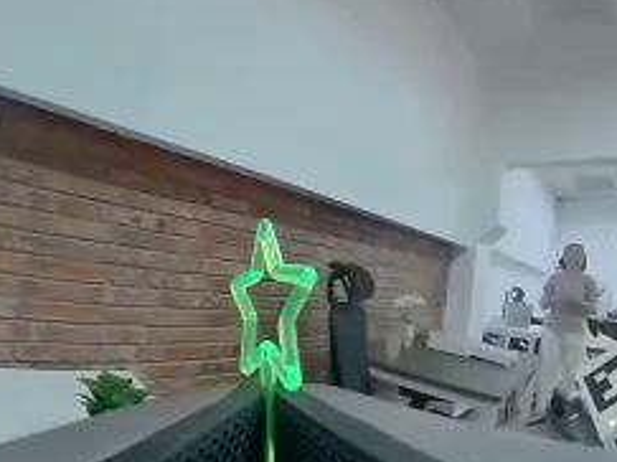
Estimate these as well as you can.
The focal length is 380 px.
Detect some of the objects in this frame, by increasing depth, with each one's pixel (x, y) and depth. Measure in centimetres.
1. green potted plant: [105, 392], 58.0 cm
2. gray desk: [458, 384], 135.9 cm
3. black office chair: [349, 285], 141.5 cm
4. green potted plant: [407, 308], 195.9 cm

